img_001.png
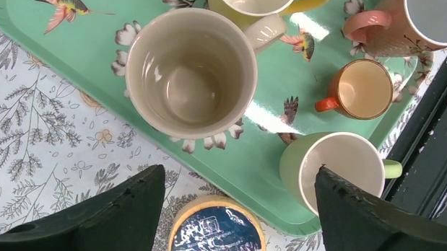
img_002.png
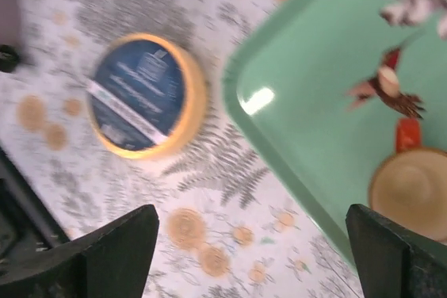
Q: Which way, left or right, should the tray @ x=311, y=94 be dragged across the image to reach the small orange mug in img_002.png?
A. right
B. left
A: A
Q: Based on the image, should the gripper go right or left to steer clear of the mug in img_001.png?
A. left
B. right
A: A
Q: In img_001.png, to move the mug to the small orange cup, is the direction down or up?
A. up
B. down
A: B
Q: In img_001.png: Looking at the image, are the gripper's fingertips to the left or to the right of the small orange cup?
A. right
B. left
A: B
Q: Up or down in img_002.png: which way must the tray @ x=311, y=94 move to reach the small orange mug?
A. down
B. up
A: A
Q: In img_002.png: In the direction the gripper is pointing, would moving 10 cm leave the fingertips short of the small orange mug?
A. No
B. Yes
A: A
